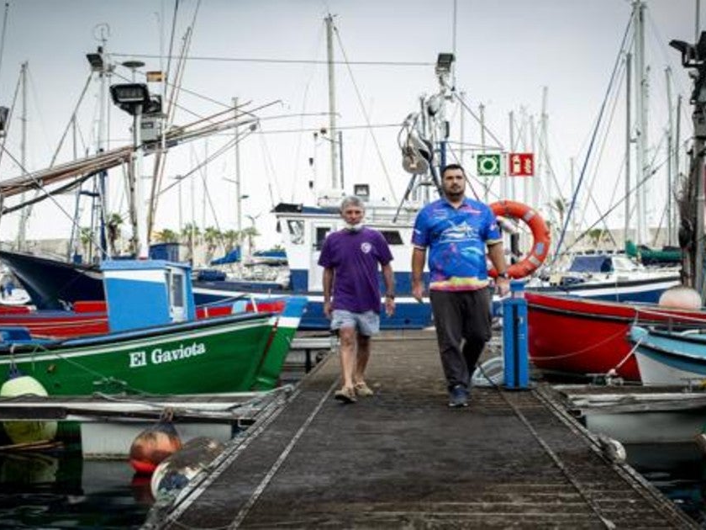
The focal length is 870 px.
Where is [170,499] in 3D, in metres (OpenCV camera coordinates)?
(-1.01, 1.30, 4.82)

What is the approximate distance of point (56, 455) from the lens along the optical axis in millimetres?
10808

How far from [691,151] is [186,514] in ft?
43.0

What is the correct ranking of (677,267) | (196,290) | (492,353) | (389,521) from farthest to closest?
(677,267) > (196,290) > (492,353) > (389,521)

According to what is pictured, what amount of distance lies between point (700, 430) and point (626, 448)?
36.3 inches

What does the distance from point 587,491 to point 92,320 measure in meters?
13.9

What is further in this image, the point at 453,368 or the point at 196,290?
the point at 196,290

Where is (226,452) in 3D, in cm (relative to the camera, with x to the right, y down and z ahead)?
(-84, 125, 581)

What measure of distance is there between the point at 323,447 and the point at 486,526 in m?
2.07

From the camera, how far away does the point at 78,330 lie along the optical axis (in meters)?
16.9

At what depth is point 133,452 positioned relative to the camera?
9.13 metres

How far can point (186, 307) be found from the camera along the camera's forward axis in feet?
43.5

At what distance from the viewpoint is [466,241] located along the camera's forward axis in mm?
7560

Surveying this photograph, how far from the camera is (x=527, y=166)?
1847 centimetres

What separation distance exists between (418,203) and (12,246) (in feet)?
86.2

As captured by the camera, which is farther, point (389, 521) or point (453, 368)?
point (453, 368)

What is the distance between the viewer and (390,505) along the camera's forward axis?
14.7ft

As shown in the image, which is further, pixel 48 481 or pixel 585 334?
pixel 585 334

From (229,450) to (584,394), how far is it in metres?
5.34

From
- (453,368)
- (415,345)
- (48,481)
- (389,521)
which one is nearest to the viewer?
(389,521)

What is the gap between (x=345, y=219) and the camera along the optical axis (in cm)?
819

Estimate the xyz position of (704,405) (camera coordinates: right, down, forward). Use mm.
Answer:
(4030, 1604, 10075)

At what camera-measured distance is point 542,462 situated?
5.47m
